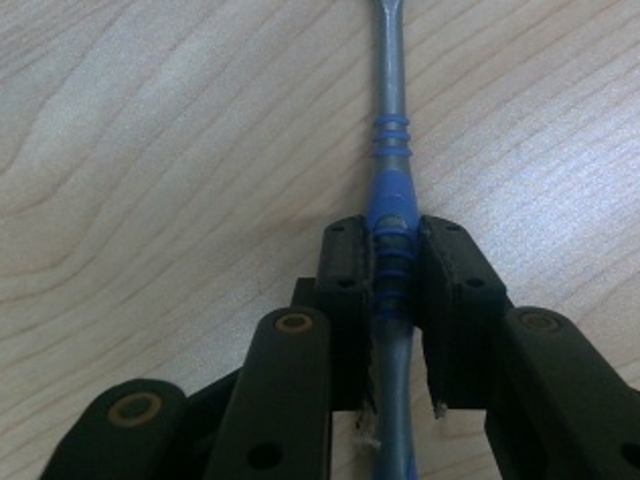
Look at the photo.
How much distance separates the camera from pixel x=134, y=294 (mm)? Close to 113 millimetres.
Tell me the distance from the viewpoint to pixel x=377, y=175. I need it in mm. Maybe 89 millimetres.
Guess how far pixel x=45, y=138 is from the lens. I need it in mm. 107 millimetres, roughly.
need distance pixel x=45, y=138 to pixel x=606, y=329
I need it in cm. Just about 14.6 centimetres.
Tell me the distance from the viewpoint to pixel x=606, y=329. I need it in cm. 10.8 centimetres or so.
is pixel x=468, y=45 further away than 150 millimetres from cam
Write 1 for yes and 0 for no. 0
